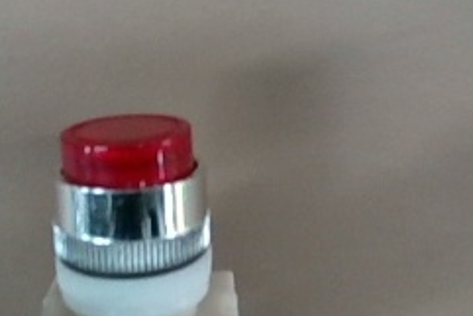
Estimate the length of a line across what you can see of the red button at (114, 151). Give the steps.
Actual span ≈ 2.3 cm
Edge pixels: (61, 151), (191, 151)
Span in the image = 191 - 61 = 130 px
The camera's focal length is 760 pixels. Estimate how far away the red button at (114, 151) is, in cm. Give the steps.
Depth = focal length × actual span / span in the image = 760 × 2.3 / 130 = 13.4 cm
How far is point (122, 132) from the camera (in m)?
0.14
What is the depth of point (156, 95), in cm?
18.9
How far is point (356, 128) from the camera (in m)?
0.19
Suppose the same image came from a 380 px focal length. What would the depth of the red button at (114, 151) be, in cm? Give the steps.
Depth = focal length × actual span / span in the image = 380 × 2.3 / 130 = 6.7 cm
